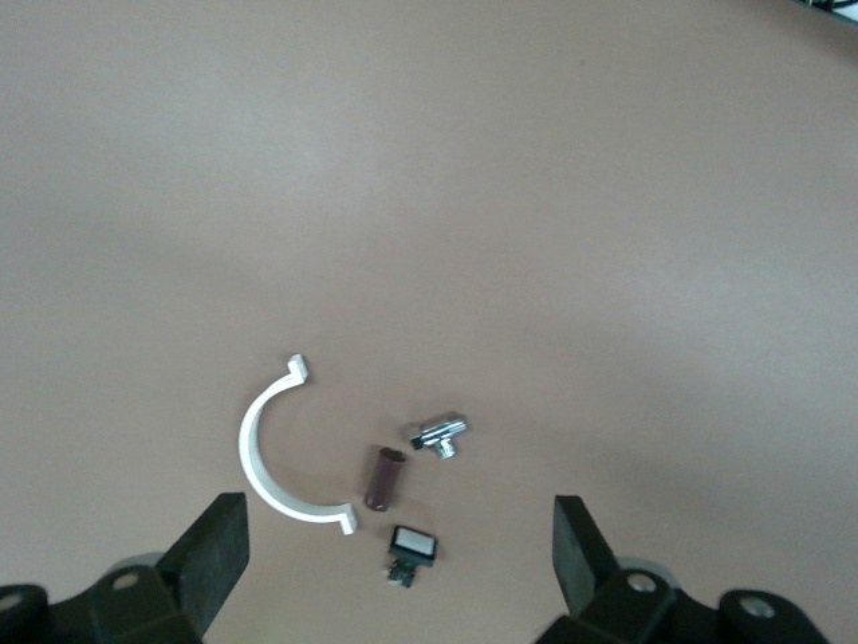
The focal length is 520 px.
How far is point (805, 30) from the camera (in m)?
0.48
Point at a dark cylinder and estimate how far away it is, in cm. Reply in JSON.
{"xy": [380, 493], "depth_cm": 54.3}
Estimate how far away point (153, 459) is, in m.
0.58
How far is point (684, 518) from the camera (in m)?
0.56
